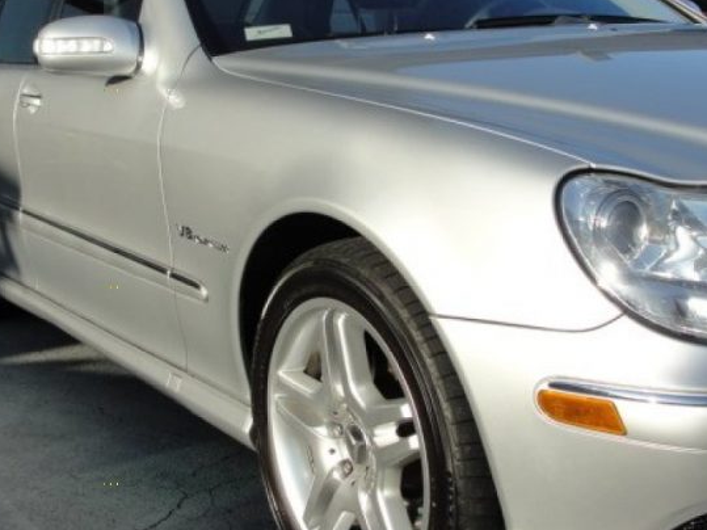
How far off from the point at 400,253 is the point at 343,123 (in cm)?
37

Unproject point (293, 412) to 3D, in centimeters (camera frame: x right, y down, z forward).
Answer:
(-12, 30, 251)

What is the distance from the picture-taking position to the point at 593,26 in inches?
124

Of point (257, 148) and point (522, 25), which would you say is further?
point (522, 25)

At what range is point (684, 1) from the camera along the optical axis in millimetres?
3811

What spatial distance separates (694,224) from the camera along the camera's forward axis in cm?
188

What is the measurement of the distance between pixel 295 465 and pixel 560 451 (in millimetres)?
817

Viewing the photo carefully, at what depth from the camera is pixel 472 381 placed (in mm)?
1960

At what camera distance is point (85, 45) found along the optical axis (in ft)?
9.91

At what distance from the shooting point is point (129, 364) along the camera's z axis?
3237 mm

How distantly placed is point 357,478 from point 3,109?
2210mm

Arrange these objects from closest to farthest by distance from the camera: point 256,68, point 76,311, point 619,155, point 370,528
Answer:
point 619,155
point 370,528
point 256,68
point 76,311

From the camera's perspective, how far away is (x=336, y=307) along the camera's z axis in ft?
7.53

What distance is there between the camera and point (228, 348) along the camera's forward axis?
274 cm

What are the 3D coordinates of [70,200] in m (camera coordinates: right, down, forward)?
(-0.81, -0.19, 3.45)

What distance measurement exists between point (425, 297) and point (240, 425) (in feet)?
2.75

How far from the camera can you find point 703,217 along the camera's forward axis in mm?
1875

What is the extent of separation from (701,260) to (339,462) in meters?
0.91

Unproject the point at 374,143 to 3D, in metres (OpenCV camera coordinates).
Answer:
(0.04, -0.22, 2.22)

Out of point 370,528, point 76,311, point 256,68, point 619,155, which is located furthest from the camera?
point 76,311

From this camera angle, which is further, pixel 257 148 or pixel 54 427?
pixel 54 427

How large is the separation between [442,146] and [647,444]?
2.04ft

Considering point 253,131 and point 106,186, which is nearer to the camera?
point 253,131
